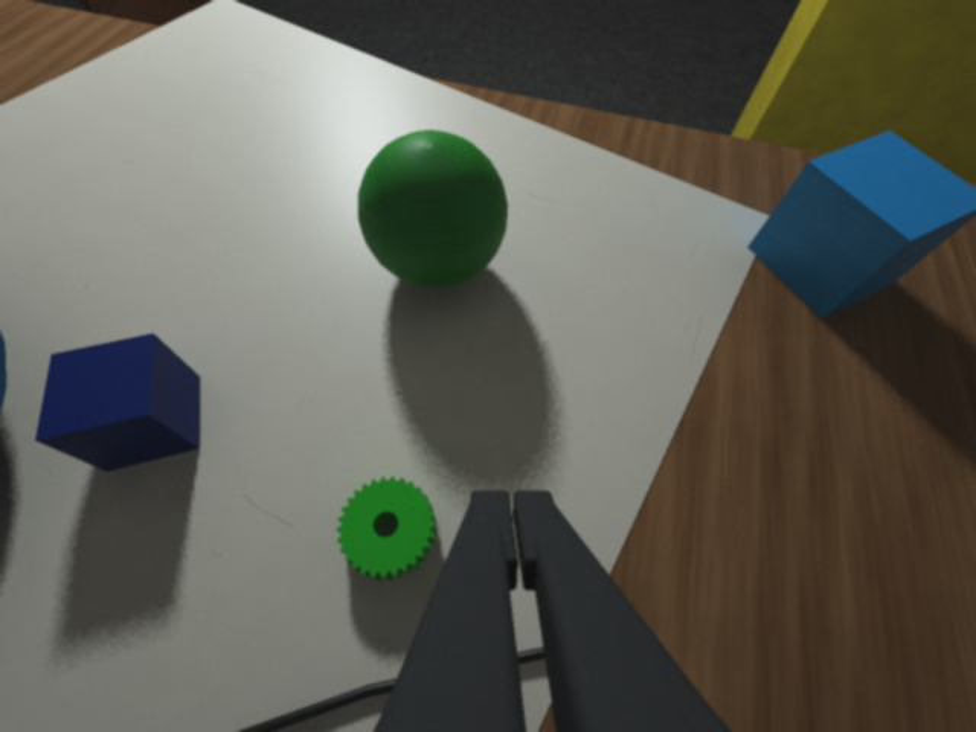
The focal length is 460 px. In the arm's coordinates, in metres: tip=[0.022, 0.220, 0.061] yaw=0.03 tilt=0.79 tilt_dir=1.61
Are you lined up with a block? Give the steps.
Block: at (860, 221)
Going straight down, the gripper lands at: (497, 546)
Offset right in the picture ~ 0.153 m
Offset up in the picture ~ 0.121 m
Picture right, in the arm's axes = (cos(yaw), sin(yaw)) = (cos(0.03), sin(0.03)) = (1.000, 0.030)
Picture up, in the arm's axes = (-sin(yaw), cos(yaw)) = (-0.030, 1.000)
Move = offset right * picture right + offset up * picture up = 0.153 * (1.000, 0.030) + 0.121 * (-0.030, 1.000) = (0.149, 0.126) m
Target = tip + move = (0.022, 0.220) + (0.149, 0.126) = (0.171, 0.346) m
Distance to move = sqrt(0.149**2 + 0.126**2) = 0.195 m
Lined up (within 0.02 m)? 0.195 >= 0.02, so no
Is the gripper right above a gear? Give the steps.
Gear: at (372, 519)
Going straight down, the gripper lands at: (497, 546)
Offset right in the picture ~ -0.044 m
Offset up in the picture ~ 0.006 m
Picture right, in the arm's axes = (cos(yaw), sin(yaw)) = (cos(0.03), sin(0.03)) = (1.000, 0.030)
Picture up, in the arm's axes = (-sin(yaw), cos(yaw)) = (-0.030, 1.000)
Move = offset right * picture right + offset up * picture up = -0.044 * (1.000, 0.030) + 0.006 * (-0.030, 1.000) = (-0.044, 0.005) m
Target = tip + move = (0.022, 0.220) + (-0.044, 0.005) = (-0.022, 0.225) m
Distance to move = sqrt((-0.044)**2 + 0.005**2) = 0.044 m
Lined up (within 0.02 m)? 0.044 >= 0.02, so no
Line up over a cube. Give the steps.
Cube: at (121, 403)
Going straight down, the gripper lands at: (497, 546)
Offset right in the picture ~ -0.129 m
Offset up in the picture ~ 0.041 m
Picture right, in the arm's axes = (cos(yaw), sin(yaw)) = (cos(0.03), sin(0.03)) = (1.000, 0.030)
Picture up, in the arm's axes = (-sin(yaw), cos(yaw)) = (-0.030, 1.000)
Move = offset right * picture right + offset up * picture up = -0.129 * (1.000, 0.030) + 0.041 * (-0.030, 1.000) = (-0.130, 0.037) m
Target = tip + move = (0.022, 0.220) + (-0.130, 0.037) = (-0.108, 0.257) m
Distance to move = sqrt((-0.130)**2 + 0.037**2) = 0.135 m
Lined up already (within 0.02 m)? 0.135 >= 0.02, so no
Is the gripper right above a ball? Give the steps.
Ball: at (432, 209)
Going straight down, the gripper lands at: (497, 546)
Offset right in the picture ~ -0.026 m
Offset up in the picture ~ 0.113 m
Picture right, in the arm's axes = (cos(yaw), sin(yaw)) = (cos(0.03), sin(0.03)) = (1.000, 0.030)
Picture up, in the arm's axes = (-sin(yaw), cos(yaw)) = (-0.030, 1.000)
Move = offset right * picture right + offset up * picture up = -0.026 * (1.000, 0.030) + 0.113 * (-0.030, 1.000) = (-0.029, 0.112) m
Target = tip + move = (0.022, 0.220) + (-0.029, 0.112) = (-0.007, 0.332) m
Distance to move = sqrt((-0.029)**2 + 0.112**2) = 0.116 m
Lined up (within 0.02 m)? 0.116 >= 0.02, so no
